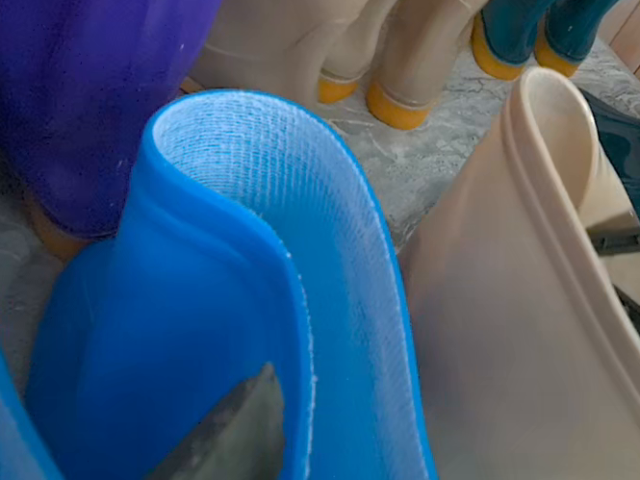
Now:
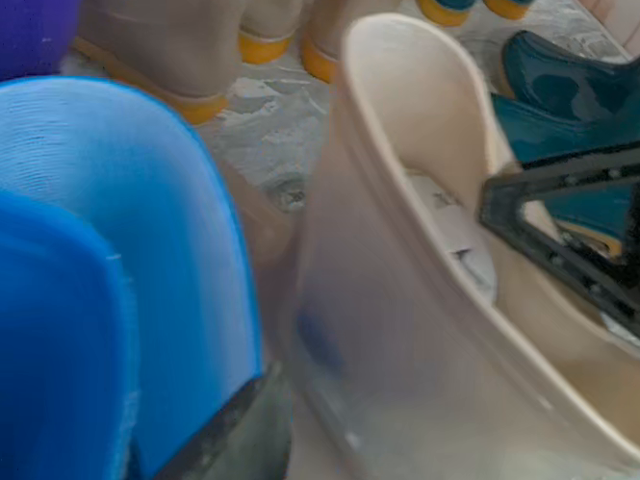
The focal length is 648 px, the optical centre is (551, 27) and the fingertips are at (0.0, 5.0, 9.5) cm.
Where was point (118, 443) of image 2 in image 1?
[304, 422]
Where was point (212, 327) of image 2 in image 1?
[364, 332]
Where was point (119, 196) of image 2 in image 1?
[287, 203]
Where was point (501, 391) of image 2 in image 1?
[625, 426]
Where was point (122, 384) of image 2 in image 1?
[303, 370]
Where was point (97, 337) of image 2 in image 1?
[272, 327]
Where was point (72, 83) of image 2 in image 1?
[250, 97]
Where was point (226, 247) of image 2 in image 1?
[380, 260]
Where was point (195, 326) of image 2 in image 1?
[350, 329]
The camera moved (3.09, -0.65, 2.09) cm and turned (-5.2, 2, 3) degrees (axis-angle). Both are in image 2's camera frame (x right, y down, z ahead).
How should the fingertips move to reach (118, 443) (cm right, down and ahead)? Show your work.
Same point in image 1: (304, 422)
Lens distortion: small
Corrected for the turn = (304, 422) rotated by (5.2, -2, -3) degrees = (310, 362)
Shift in x = 310 - 118 = 192 px
Pixels from centre = 310 - 551 = -241 px
Depth = (focal length * move right - pixels from centre * move ahead) / shift = (648 * 3.09 - (-241) * 2.09) / 192 = (2002.32 - (-503.69)) / 192 = 2506.01 / 192 = 13.1 cm
Right of the camera ~ -8.8 cm
Down from the camera ~ 7.9 cm
From the fingertips = (right, down, depth) - fingertips = (-8.8, 7.9, 13.1) - (0.0, 5.0, 9.5) = (-8.8, 2.9, 3.6) cm
Between the fingers? no
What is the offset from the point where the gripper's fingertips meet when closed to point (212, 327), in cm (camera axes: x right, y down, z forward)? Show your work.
Same point in image 1: (364, 332)
Lens distortion: small
Corrected for the turn = (364, 332) rotated by (5.2, -2, -3) degrees = (361, 275)
Shift in x = 361 - 212 = 149 px
Pixels from centre = 361 - 551 = -190 px
Depth = (focal length * move right - pixels from centre * move ahead) / shift = (648 * 3.09 - (-190) * 2.09) / 149 = (2002.32 - (-397.1)) / 149 = 2399.42 / 149 = 16.1 cm
Right of the camera ~ -8.4 cm
Down from the camera ~ 7.0 cm
From the fingertips = (right, down, depth) - fingertips = (-8.4, 7.0, 16.1) - (0.0, 5.0, 9.5) = (-8.4, 2.0, 6.6) cm
Between the fingers? no
